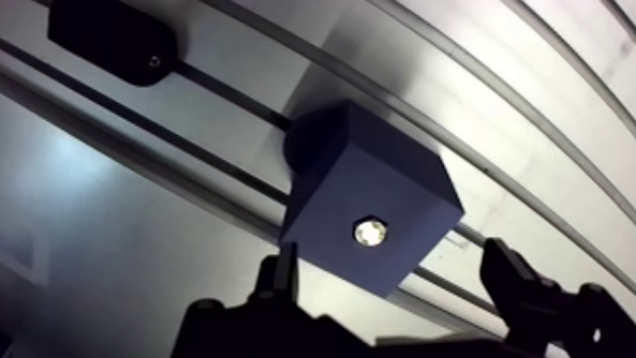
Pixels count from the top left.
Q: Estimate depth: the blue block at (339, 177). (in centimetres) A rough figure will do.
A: 20 cm
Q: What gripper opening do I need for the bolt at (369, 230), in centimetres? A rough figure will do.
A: 2 cm
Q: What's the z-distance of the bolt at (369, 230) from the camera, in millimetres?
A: 217 mm
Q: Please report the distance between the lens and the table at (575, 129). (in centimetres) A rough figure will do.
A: 25 cm
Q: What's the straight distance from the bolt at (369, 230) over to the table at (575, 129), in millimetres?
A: 172 mm
